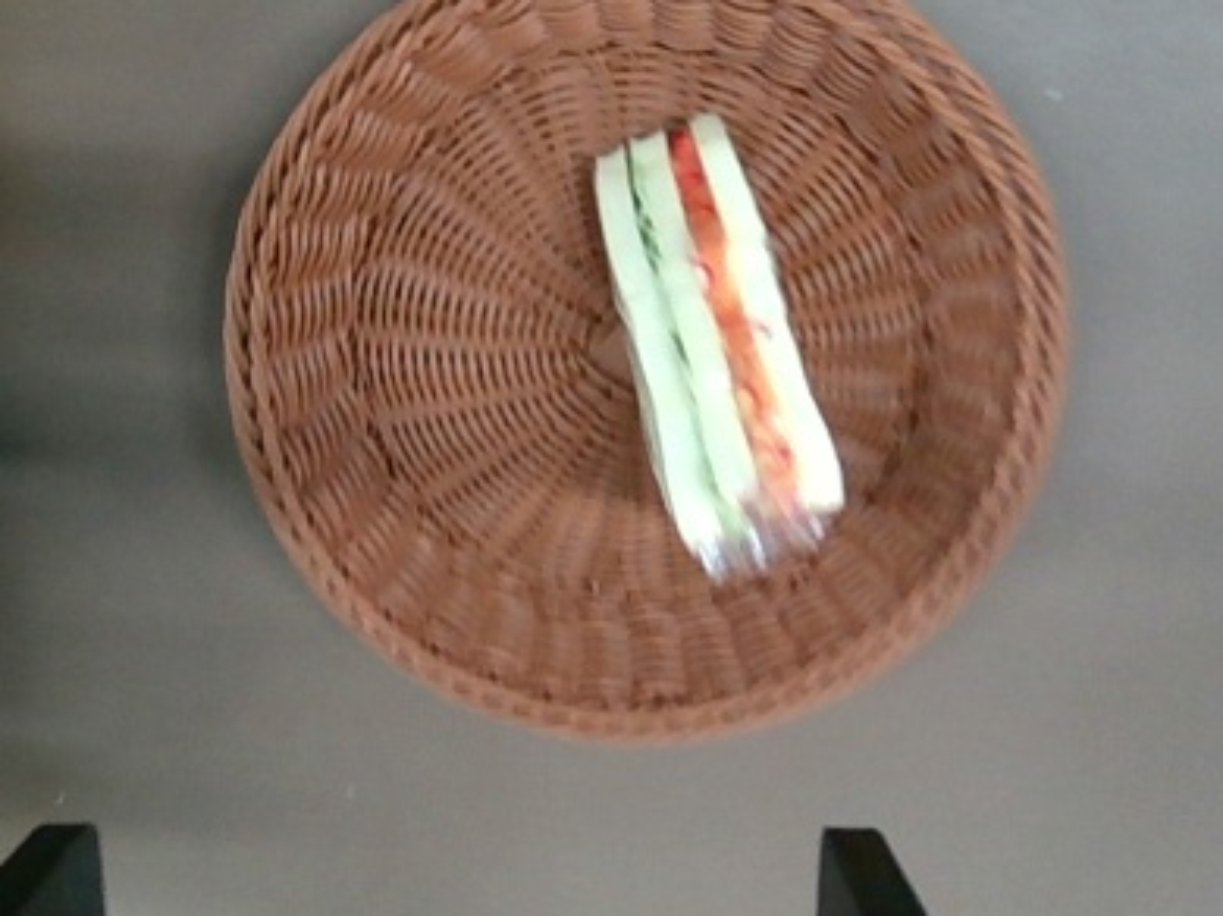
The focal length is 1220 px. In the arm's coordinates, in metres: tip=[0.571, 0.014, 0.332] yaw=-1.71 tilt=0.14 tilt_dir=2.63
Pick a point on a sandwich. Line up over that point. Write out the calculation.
Sandwich: pixel (716, 337)
Spot straight below the gripper: (564, 352)
Error right in the image ≈ 0.052 m
Error up in the image ≈ 0.020 m
Image right, in the arm's axes = (cos(yaw), sin(yaw)) = (cos(-1.71), sin(-1.71)) = (-0.139, -0.990)
Image up, in the arm's axes = (-sin(yaw), cos(yaw)) = (0.990, -0.139)
Move = error right × image right + error up × image up = 0.052 × (-0.139, -0.990) + 0.020 × (0.990, -0.139) = (0.013, -0.054) m
Target = tip + move = (0.571, 0.014) + (0.013, -0.054) = (0.584, -0.040) m
Distance to move = √(0.013² + (-0.054)²) = 0.056 m
Lined up already (within 0.02 m)? 0.056 ≥ 0.02, so no
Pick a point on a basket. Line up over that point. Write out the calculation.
Basket: pixel (459, 346)
Spot straight below the gripper: (564, 352)
Error right in the image ≈ -0.040 m
Error up in the image ≈ 0.002 m
Image right, in the arm's axes = (cos(yaw), sin(yaw)) = (cos(-1.71), sin(-1.71)) = (-0.139, -0.990)
Image up, in the arm's axes = (-sin(yaw), cos(yaw)) = (0.990, -0.139)
Move = error right × image right + error up × image up = -0.040 × (-0.139, -0.990) + 0.002 × (0.990, -0.139) = (0.008, 0.039) m
Target = tip + move = (0.571, 0.014) + (0.008, 0.039) = (0.579, 0.053) m
Distance to move = √(0.008² + 0.039²) = 0.040 m
Lined up already (within 0.02 m)? 0.040 ≥ 0.02, so no
